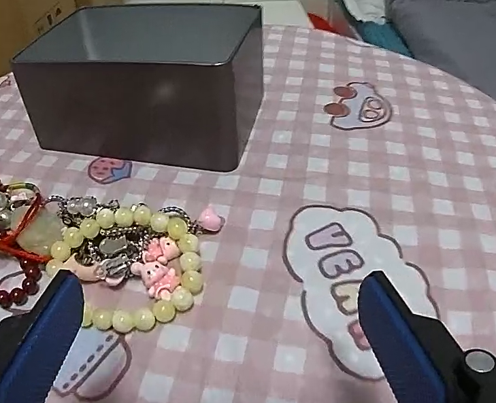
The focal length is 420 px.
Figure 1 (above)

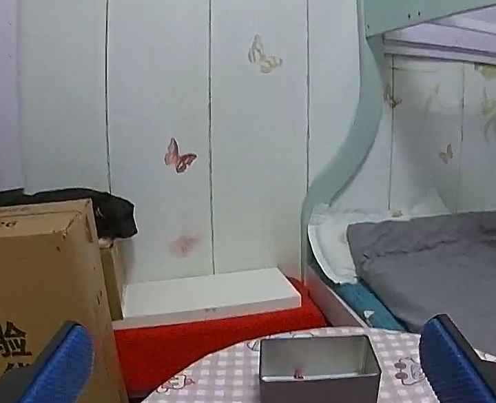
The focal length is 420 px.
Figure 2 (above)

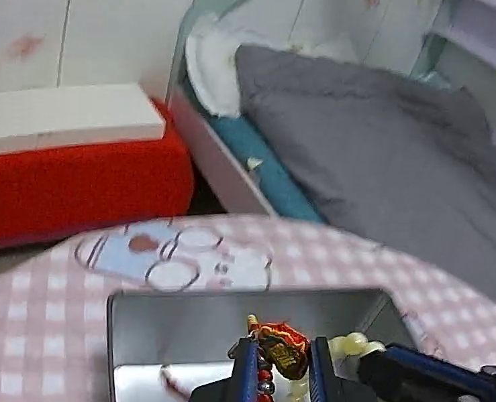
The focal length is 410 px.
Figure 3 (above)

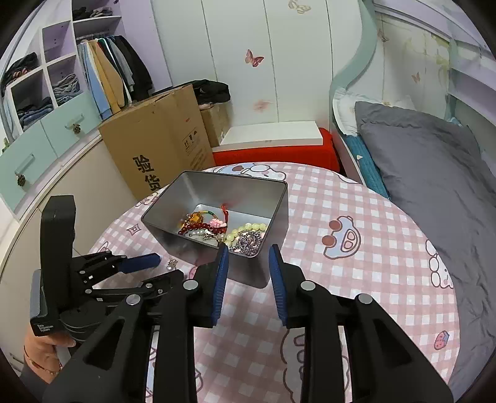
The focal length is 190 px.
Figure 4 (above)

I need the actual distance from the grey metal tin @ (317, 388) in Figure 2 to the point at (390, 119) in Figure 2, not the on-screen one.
60.0 in
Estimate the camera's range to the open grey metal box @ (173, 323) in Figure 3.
7.3 in
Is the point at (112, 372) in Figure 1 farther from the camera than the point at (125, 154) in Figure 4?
Nope
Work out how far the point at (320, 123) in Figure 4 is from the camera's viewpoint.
48.9 in
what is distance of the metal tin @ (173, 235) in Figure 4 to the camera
6.8 in
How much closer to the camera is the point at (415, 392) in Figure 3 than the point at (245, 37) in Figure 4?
30.0 in
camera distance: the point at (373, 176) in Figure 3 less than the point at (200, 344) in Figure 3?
Nope
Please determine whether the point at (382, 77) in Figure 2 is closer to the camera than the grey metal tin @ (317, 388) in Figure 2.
Nope
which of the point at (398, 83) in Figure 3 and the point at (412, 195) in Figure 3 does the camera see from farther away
The point at (398, 83) in Figure 3
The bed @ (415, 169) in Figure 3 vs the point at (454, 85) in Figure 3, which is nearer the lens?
The bed @ (415, 169) in Figure 3
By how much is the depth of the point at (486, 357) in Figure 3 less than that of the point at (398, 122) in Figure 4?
19.2 in
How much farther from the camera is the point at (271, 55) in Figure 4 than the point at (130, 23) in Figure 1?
28.2 in
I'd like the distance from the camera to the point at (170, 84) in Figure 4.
44.1 in
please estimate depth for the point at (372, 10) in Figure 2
60.3 in
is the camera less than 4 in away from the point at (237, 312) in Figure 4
Nope
